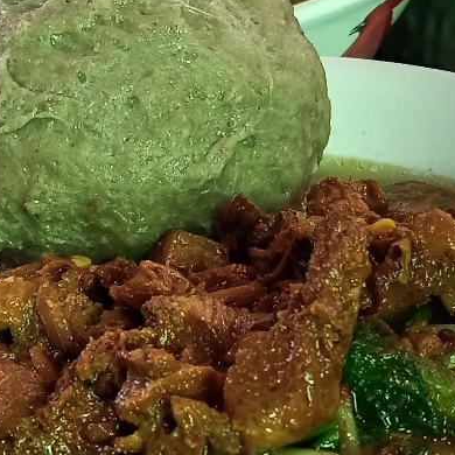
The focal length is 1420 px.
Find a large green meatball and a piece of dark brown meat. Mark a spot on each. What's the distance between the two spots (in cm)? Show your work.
Large green meatball: at (116, 84), depth: about 25.9 cm
Piece of dark brown meat: at (301, 345), depth: about 23.7 cm
Offset in the image plane: about 5.6 cm
Depth offset = 25.9 - 23.7 = 2.2 cm
Straight-line distance = sqrt(offset in the image plane^2 + depth offset^2) = sqrt(5.6^2 + 2.2^2) = 6.0 cm
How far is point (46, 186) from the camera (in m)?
0.263
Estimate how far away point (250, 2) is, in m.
0.275
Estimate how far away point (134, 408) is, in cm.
23.8
